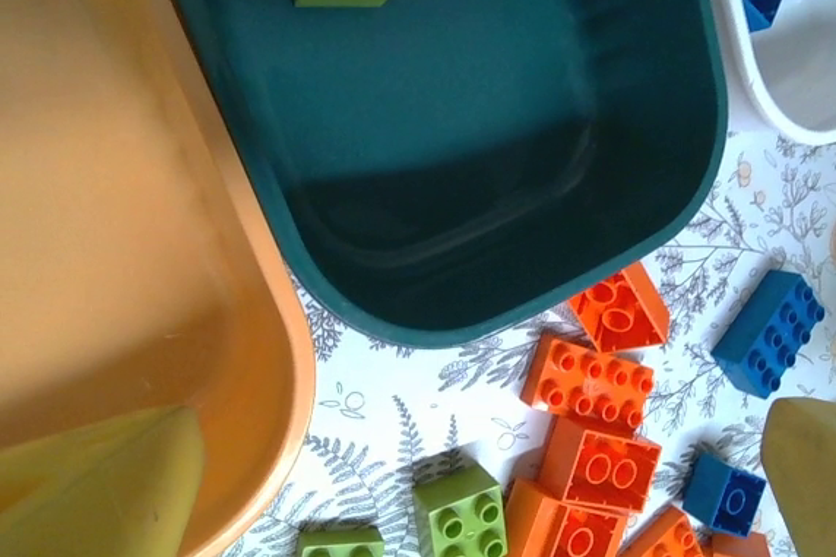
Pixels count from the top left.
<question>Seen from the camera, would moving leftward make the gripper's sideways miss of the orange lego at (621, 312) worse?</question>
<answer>yes</answer>
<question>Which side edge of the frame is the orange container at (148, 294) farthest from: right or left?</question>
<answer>right</answer>
